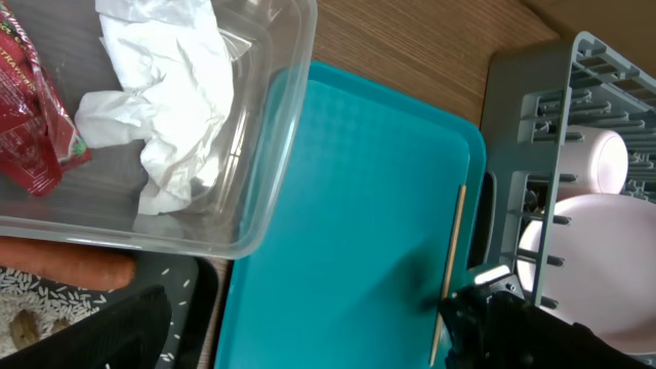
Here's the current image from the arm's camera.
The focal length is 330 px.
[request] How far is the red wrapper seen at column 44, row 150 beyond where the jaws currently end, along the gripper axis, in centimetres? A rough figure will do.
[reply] 13
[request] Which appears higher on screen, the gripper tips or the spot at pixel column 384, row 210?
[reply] the spot at pixel column 384, row 210
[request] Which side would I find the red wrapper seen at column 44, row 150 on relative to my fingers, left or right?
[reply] left
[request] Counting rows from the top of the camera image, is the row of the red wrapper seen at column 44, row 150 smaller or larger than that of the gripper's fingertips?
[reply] smaller
